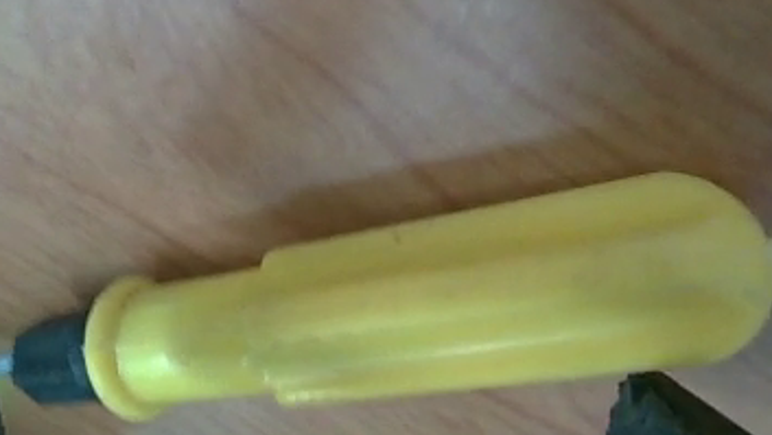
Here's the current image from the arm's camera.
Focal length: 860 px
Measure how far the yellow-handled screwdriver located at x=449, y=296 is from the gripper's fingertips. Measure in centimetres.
~1.9 centimetres
